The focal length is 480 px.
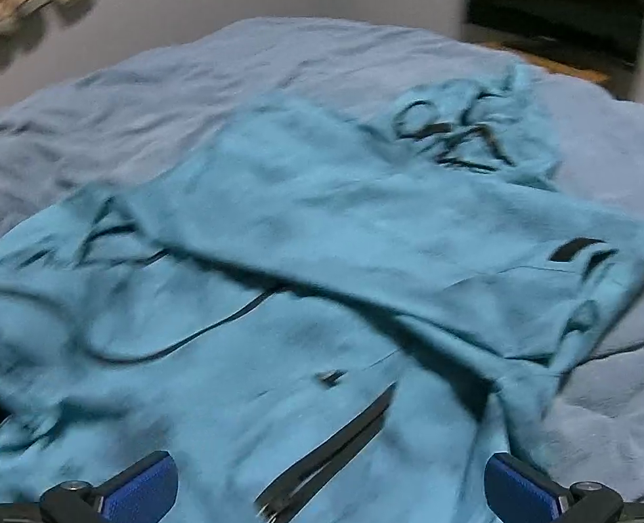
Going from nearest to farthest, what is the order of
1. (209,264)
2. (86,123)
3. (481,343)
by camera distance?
(481,343) < (209,264) < (86,123)

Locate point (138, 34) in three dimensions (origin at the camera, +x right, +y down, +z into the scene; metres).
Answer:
(-0.856, -1.112, 2.063)

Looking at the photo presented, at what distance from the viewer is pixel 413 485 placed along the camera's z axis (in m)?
0.246

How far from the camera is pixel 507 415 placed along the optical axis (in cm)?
25.8

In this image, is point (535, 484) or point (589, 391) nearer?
point (535, 484)

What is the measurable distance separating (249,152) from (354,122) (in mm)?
178

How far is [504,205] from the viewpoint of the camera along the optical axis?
0.502 m

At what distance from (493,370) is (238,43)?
3.970 feet

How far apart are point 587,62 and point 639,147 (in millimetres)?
1322

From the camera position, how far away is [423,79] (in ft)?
3.125

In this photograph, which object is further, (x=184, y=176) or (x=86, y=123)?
(x=86, y=123)

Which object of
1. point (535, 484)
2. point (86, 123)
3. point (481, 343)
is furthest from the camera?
point (86, 123)

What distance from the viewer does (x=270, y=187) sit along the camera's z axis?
0.517 meters

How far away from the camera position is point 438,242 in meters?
0.449

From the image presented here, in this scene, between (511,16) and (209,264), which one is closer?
(209,264)

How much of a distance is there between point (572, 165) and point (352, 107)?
1.205ft

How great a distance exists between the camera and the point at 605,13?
1.571m

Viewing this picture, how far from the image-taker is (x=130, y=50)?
2067 mm

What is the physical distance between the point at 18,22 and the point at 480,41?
203.9 centimetres

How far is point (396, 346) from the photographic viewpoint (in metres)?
0.343

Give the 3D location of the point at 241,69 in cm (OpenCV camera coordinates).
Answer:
(-17.5, -42.8, 102.0)

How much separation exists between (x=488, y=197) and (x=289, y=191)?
215mm

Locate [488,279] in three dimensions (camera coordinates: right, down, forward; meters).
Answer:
(0.125, 0.011, 0.359)
